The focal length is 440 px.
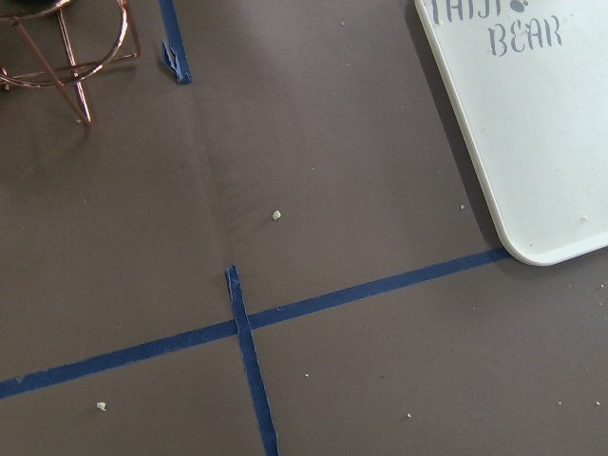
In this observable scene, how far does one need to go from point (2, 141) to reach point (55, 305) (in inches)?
4.45

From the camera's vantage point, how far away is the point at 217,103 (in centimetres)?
32.1

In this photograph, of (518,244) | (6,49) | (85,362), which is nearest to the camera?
(85,362)

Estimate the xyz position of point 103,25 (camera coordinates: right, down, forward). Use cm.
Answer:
(-14.4, -14.7, 31.4)

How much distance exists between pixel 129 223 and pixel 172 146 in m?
0.06

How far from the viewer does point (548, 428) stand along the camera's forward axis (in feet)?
1.07

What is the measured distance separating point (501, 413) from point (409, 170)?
0.628 feet

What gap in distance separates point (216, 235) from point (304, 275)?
67 mm

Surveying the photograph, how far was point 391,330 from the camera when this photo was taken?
315 mm

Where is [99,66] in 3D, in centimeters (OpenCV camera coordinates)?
(-13.1, -10.5, 28.2)

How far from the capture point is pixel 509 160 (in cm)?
36.3

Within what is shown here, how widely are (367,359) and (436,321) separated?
0.198 ft

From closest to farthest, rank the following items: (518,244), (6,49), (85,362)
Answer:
(85,362) < (6,49) < (518,244)

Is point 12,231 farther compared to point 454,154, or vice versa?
point 454,154

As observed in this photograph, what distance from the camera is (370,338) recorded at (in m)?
0.31

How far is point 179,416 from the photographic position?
0.28 meters

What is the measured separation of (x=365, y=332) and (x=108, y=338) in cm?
16.9

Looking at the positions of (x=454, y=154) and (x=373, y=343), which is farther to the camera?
(x=454, y=154)

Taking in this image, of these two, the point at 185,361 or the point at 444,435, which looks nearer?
the point at 185,361

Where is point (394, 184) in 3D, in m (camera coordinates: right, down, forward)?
(0.069, -0.035, 0.338)

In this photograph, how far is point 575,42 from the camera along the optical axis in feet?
1.33

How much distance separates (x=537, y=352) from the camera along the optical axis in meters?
0.34

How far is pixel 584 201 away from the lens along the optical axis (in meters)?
0.37
